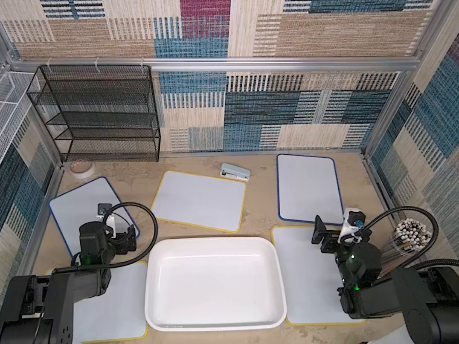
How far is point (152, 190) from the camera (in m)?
1.14
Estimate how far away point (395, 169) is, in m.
1.11
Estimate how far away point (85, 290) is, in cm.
61.9
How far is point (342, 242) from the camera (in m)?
0.80
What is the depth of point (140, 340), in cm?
82.5
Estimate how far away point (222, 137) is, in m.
1.22
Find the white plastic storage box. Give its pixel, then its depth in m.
(217, 284), 0.899 m
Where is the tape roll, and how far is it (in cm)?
(79, 166), 119.9 cm
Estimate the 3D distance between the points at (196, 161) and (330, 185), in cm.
48.6
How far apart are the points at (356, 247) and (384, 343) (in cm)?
19.7
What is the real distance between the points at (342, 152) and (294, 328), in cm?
73.3
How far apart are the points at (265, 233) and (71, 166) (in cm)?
73.6
